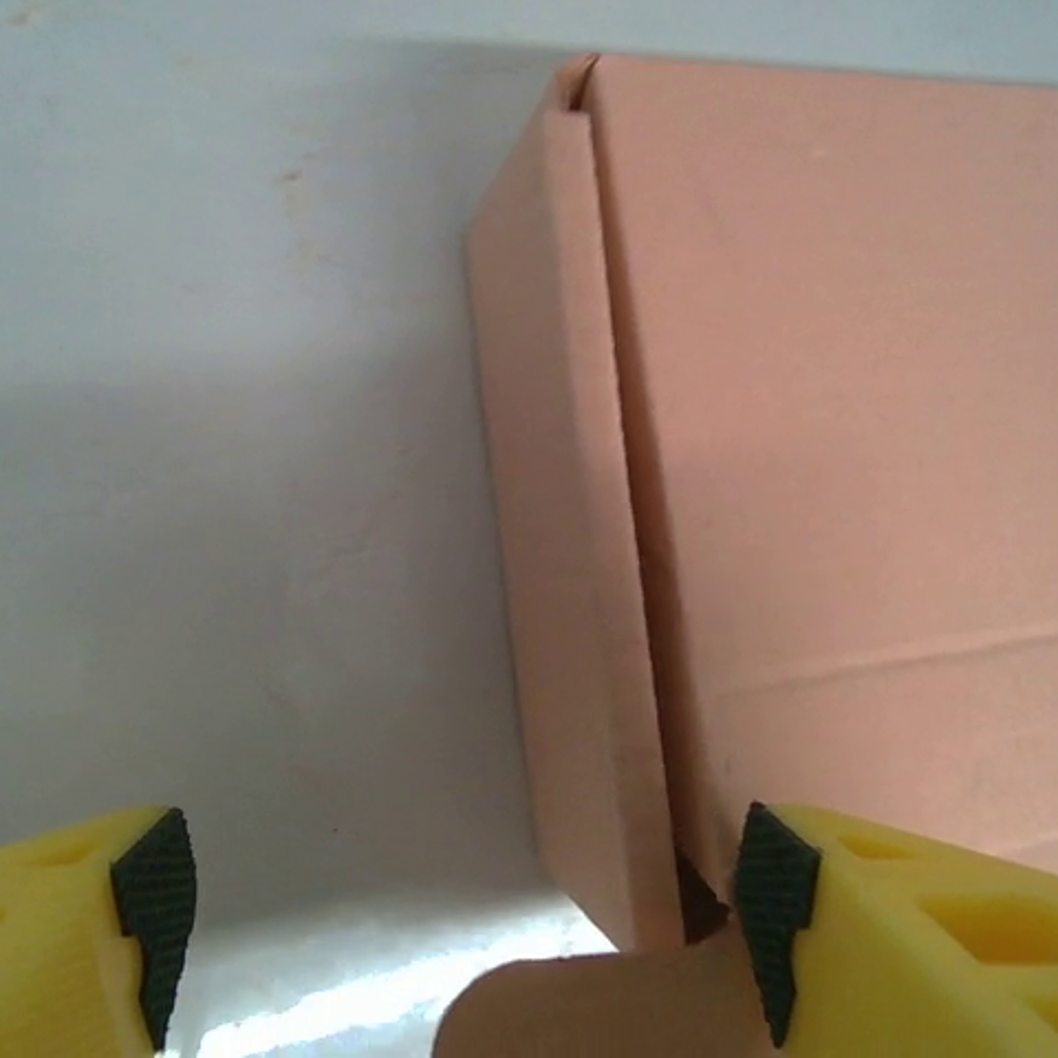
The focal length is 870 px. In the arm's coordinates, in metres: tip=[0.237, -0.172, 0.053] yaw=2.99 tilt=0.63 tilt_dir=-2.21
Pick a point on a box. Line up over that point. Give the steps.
Box: at (816, 329)
Spot straight below the gripper: (385, 786)
Gap right in the image ≈ 0.041 m
Gap up in the image ≈ 0.059 m
Image right, in the arm's axes = (cos(yaw), sin(yaw)) = (cos(2.99), sin(2.99)) = (-0.989, 0.151)
Image up, in the arm's axes = (-sin(yaw), cos(yaw)) = (-0.151, -0.989)
Move = gap right × image right + gap up × image up = 0.041 × (-0.989, 0.151) + 0.059 × (-0.151, -0.989) = (-0.049, -0.052) m
Goal = tip + move = (0.237, -0.172) + (-0.049, -0.052) = (0.188, -0.224) m
Length of the move = √((-0.049)² + (-0.052)²) = 0.071 m
Lined up before moving (within 0.02 m)? 0.071 ≥ 0.02, so no
